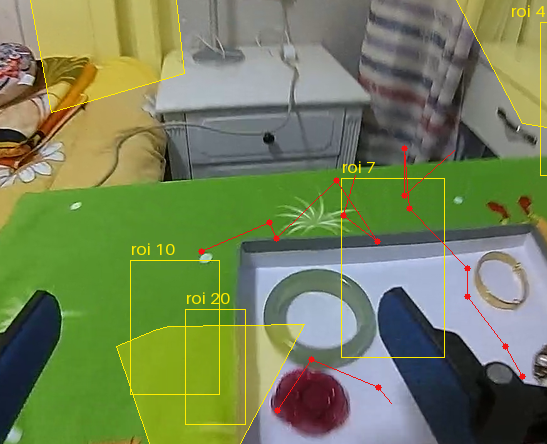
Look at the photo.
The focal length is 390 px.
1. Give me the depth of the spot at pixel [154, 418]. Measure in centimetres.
21.7
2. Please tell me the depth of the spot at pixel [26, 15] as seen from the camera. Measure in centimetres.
88.4
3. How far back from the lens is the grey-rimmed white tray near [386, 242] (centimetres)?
31.2
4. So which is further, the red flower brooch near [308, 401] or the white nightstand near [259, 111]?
white nightstand
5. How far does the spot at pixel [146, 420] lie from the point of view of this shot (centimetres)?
21.5
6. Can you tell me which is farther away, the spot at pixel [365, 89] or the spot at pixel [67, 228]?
spot at pixel [365, 89]
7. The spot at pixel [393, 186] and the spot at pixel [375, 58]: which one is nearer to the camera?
spot at pixel [393, 186]
